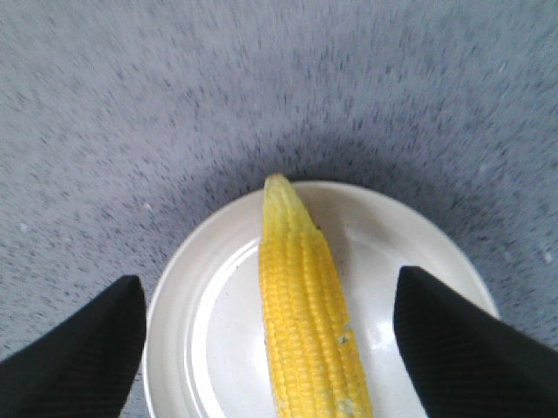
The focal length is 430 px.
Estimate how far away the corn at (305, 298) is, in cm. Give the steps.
Actual size ≈ 4.1 cm
Endpoints: (263, 308), (342, 291)
Size in pixels = √((342 − 263)² + (308 − 291)²) = 81 px
Depth = focal length × actual size ÷ size in pixels = 430 × 4.1 ÷ 81 = 21.8 cm
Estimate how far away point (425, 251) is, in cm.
23.7
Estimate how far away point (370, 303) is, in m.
0.250
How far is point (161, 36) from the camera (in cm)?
28.5
